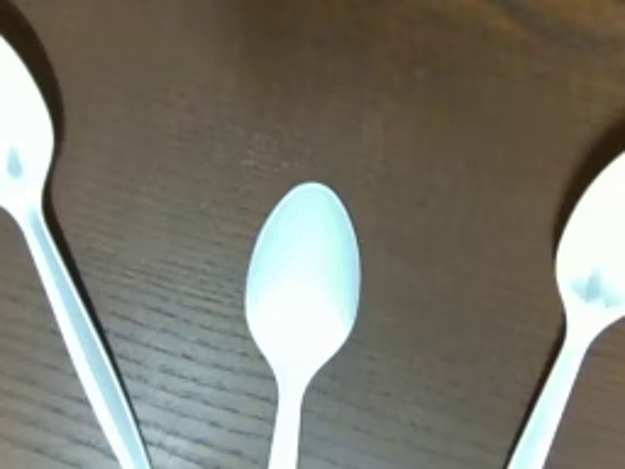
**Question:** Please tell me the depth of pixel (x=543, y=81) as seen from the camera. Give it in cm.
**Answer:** Roughly 25.9 cm from the viewpoint.

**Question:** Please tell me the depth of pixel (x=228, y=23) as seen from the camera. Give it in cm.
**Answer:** Roughly 25.5 cm from the viewpoint.

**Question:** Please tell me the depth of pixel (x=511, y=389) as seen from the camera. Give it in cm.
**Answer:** Roughly 27.3 cm from the viewpoint.

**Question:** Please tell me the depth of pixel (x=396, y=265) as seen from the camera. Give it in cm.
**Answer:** Roughly 26.6 cm from the viewpoint.

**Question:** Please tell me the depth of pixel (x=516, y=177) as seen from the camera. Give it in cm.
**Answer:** Roughly 26.3 cm from the viewpoint.

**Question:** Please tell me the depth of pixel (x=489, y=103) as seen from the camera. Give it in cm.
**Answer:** Roughly 25.9 cm from the viewpoint.

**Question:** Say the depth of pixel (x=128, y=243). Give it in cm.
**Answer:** About 26.4 cm.

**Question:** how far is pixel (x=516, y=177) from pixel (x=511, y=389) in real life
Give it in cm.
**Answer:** It's about 7.3 cm.

